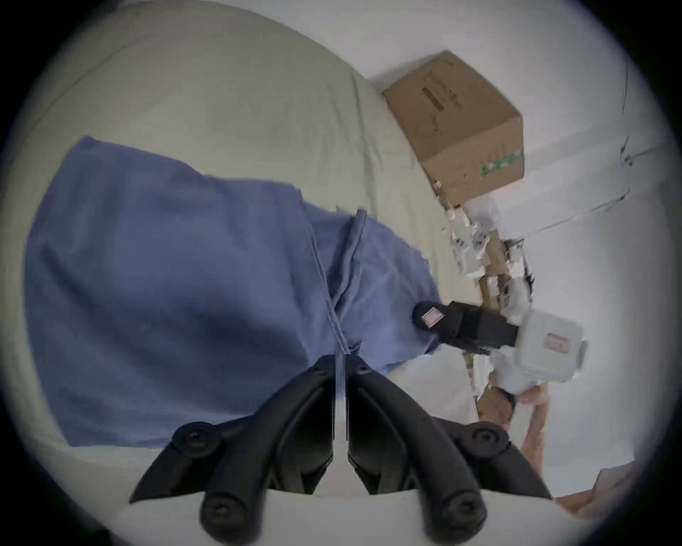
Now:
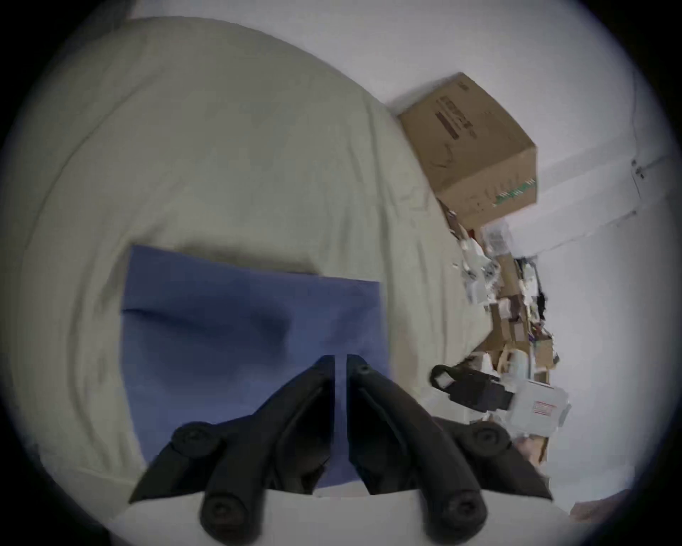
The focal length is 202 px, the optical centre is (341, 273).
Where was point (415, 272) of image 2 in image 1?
[402, 218]
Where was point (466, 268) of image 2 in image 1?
[454, 236]
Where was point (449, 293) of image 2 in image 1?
[439, 252]
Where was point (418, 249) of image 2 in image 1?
[404, 199]
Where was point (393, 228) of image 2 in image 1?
[377, 171]
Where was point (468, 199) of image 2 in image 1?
[454, 170]
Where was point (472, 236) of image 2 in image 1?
[459, 207]
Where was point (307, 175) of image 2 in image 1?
[284, 106]
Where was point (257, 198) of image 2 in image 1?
[230, 113]
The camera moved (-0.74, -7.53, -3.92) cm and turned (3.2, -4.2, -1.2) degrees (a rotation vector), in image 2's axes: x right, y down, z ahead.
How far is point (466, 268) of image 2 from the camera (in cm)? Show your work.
Match in image 1: (454, 236)
Lens distortion: too large to triangulate
Depth ≈ 70.5 cm
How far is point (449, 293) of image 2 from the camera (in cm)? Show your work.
Match in image 1: (439, 252)
Lens distortion: too large to triangulate
Depth ≈ 48.7 cm
